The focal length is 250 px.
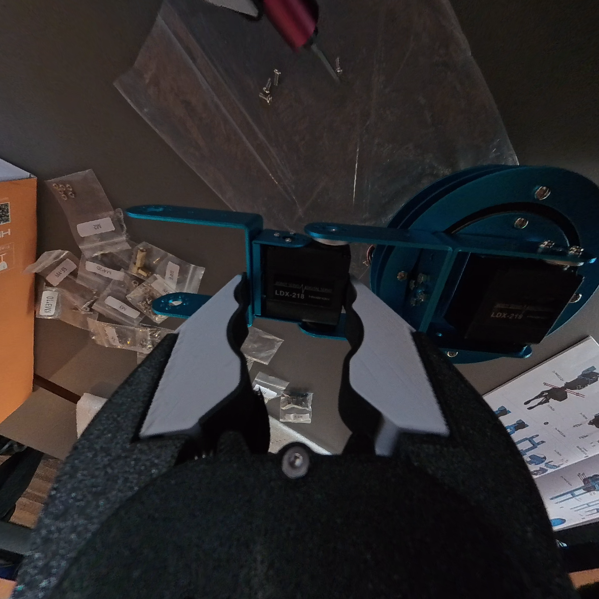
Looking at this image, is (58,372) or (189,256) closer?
(189,256)

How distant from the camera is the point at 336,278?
0.121m

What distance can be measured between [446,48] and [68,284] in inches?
13.41

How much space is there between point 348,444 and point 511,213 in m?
0.135

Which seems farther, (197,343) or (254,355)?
(254,355)

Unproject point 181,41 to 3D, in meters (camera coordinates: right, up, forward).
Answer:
(-0.071, 0.155, 0.151)

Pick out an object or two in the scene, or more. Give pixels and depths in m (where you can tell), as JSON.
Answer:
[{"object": "printed instruction sheet", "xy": [551, 437], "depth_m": 0.323}, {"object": "black servo", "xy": [301, 291], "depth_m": 0.126}, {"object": "clear plastic bag", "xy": [372, 136]}, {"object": "orange box", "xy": [16, 291], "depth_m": 0.218}]

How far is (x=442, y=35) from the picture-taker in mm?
146

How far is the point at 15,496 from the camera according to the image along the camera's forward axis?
117.1 cm

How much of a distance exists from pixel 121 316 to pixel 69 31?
206 millimetres

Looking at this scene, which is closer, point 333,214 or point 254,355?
point 333,214

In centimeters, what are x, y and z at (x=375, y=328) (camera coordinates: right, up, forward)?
(2.8, -1.1, 9.3)

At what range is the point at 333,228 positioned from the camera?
0.121 meters

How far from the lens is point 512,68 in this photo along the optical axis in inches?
6.01

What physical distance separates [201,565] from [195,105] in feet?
0.717

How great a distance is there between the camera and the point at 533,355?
0.860ft

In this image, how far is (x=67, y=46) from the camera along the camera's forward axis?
15.3cm

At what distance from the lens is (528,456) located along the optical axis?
13.54 inches
